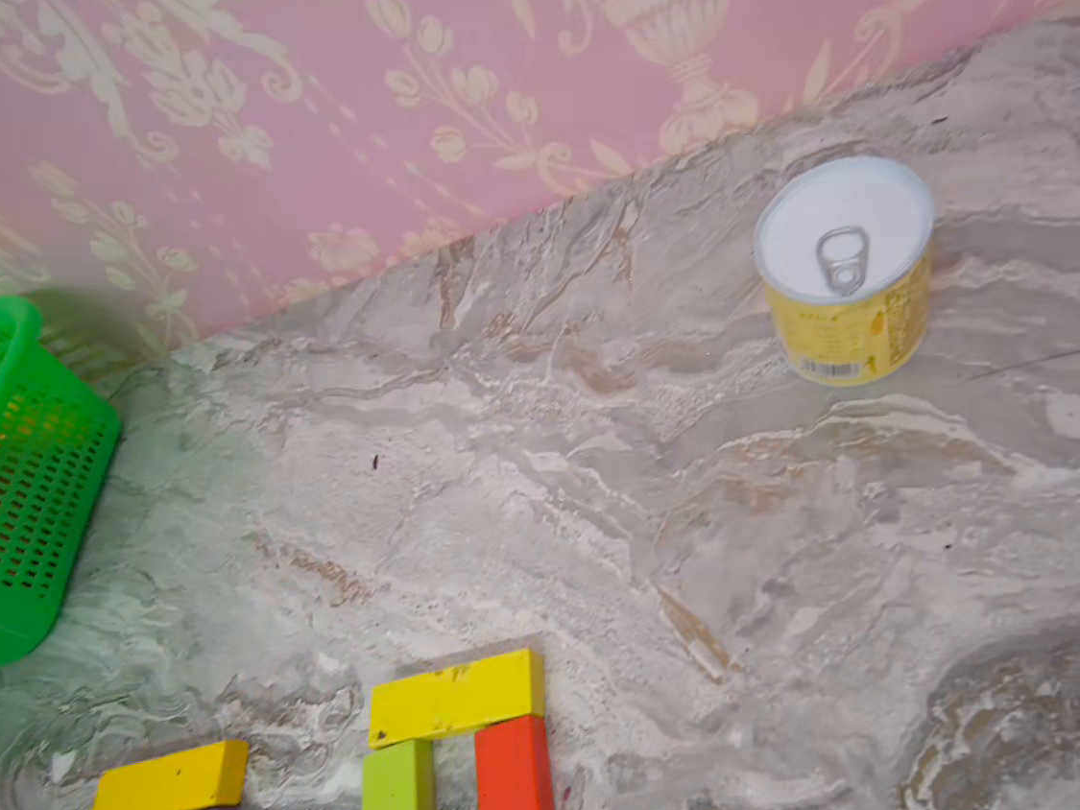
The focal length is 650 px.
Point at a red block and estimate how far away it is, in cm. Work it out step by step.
Position in the image: (510, 747)
Edges: (478, 803), (552, 799)
Size in the image = √((552 − 478)² + (803 − 799)²) = 74 px
Actual size ≈ 3.3 cm
Distance = focal length × actual size / size in the image = 650 × 3.3 / 74 = 29.0 cm
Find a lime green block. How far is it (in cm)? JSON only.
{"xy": [400, 779], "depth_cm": 30.0}
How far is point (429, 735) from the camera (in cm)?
30.4
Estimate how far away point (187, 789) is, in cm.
33.8
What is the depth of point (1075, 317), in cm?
29.4
